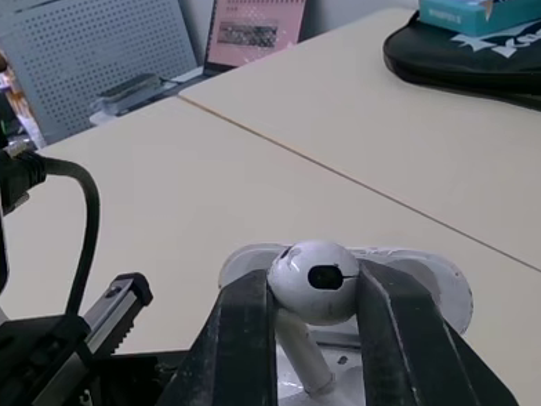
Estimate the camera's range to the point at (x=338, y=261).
approx. 0.09 metres
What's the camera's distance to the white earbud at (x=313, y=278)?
approx. 0.09 metres
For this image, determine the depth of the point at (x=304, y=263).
approx. 0.09 metres
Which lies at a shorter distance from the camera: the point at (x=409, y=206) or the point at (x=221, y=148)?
the point at (x=409, y=206)
